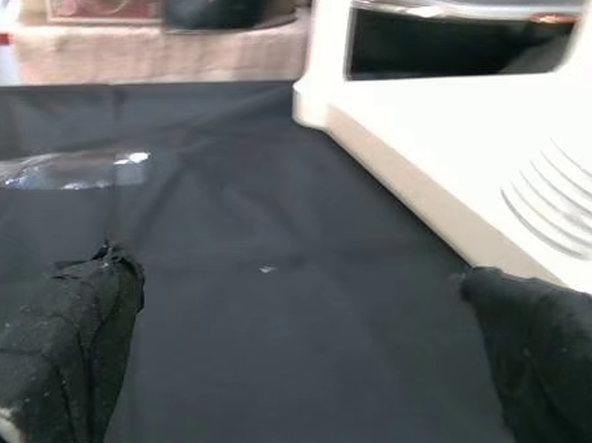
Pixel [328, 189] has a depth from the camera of 409 mm.
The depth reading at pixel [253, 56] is 910 mm.
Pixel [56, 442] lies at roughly 65 mm from the camera.
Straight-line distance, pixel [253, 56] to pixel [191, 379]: 758 mm.
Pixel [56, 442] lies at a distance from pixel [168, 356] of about 197 mm.
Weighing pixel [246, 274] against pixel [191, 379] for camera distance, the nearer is pixel [191, 379].
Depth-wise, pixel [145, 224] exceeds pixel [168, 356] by 95 mm.
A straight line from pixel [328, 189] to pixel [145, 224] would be 142 mm long.
